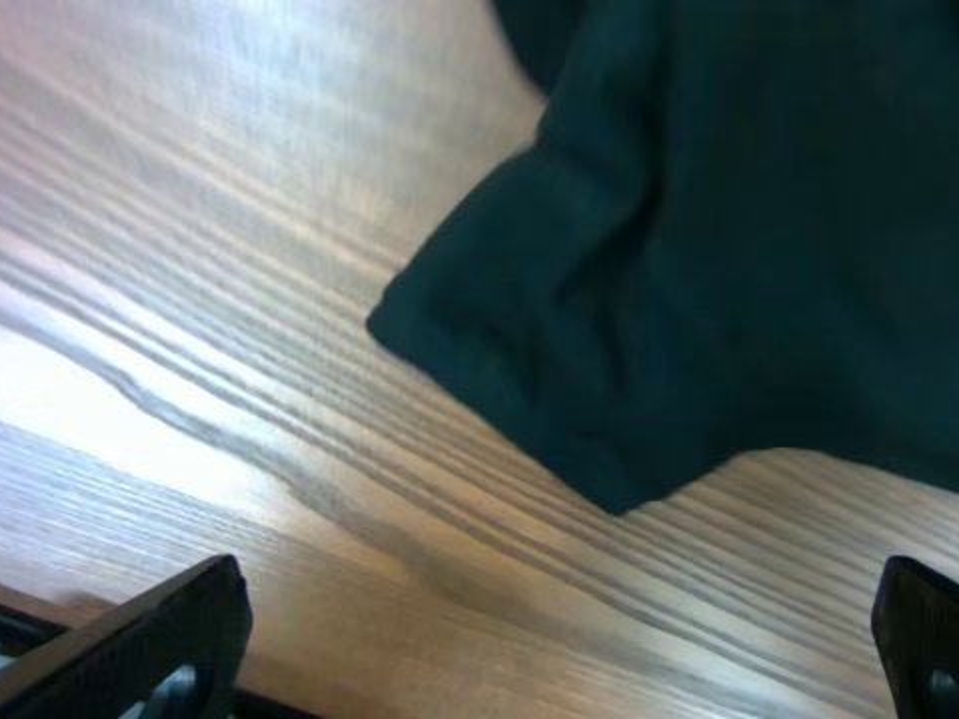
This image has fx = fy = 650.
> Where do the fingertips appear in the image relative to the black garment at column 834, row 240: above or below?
below
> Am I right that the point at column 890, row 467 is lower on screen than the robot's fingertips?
no
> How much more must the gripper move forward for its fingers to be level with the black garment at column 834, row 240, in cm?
19.0
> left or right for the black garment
right
